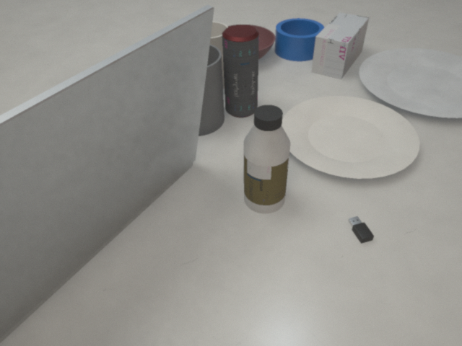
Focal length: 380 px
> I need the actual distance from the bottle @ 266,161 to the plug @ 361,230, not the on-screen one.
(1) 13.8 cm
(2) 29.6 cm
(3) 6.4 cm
(1)
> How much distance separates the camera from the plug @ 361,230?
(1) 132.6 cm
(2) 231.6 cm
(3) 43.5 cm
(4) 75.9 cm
(3)
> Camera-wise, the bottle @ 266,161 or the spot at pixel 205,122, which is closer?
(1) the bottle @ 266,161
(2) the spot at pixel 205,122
(1)
